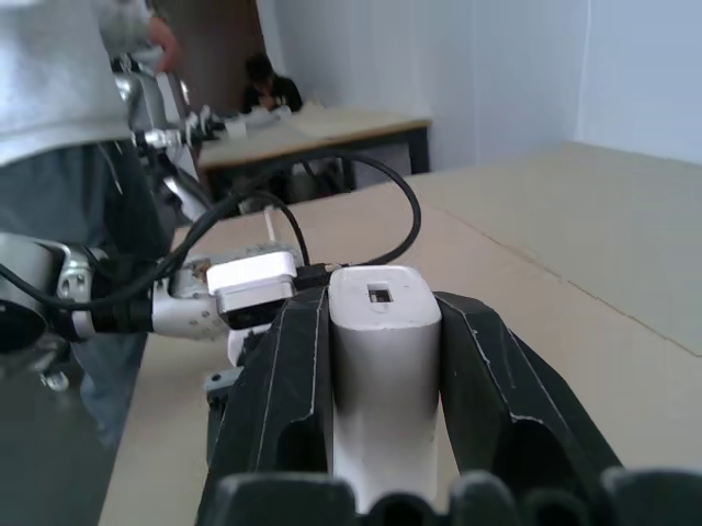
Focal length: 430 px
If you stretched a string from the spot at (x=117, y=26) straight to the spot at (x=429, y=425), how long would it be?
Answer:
105.5 cm.
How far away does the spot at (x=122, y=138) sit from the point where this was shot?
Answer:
83.9 cm.
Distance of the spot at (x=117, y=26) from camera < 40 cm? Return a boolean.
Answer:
False
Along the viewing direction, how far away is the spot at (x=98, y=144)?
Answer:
80.0 cm.
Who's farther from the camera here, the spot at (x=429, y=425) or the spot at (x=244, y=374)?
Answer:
The spot at (x=429, y=425).
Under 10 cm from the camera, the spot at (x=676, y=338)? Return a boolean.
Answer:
False
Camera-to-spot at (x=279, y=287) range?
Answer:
23.0 cm.
